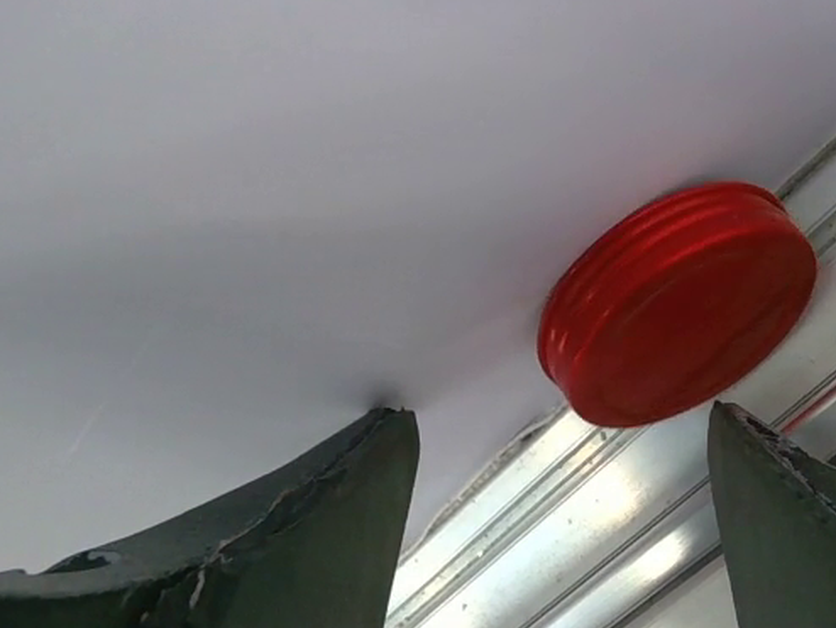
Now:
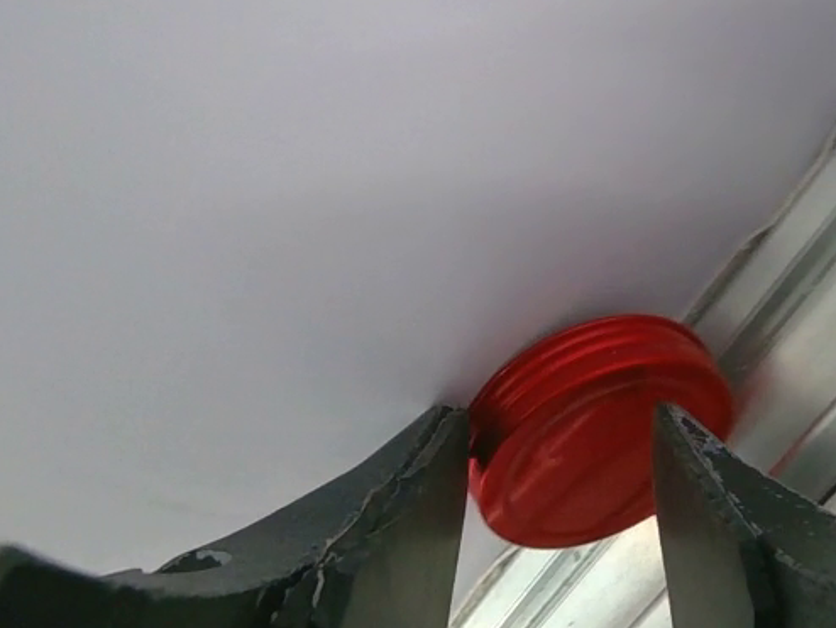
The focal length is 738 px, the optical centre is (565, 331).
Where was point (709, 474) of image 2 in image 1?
on the gripper
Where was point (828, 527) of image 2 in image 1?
on the gripper
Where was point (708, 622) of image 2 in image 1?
on the gripper
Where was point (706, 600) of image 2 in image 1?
on the gripper
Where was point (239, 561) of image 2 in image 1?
on the gripper
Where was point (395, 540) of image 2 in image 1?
on the gripper
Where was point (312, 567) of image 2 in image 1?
on the gripper
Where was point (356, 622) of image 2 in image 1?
on the gripper
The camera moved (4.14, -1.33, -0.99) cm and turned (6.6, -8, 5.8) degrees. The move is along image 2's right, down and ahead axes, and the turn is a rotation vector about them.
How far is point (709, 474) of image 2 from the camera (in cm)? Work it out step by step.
In image 1: it moves with the camera, so can't triangulate
Depth ≈ 10.2 cm
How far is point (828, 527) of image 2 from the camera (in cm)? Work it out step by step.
In image 1: it moves with the camera, so can't triangulate
Depth ≈ 8.5 cm
